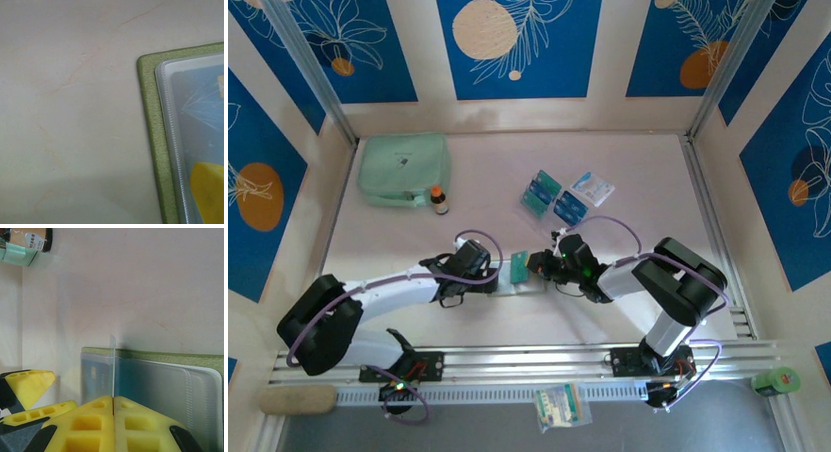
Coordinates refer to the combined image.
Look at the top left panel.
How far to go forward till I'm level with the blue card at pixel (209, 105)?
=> 0.02 meters
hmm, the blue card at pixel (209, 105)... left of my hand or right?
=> right
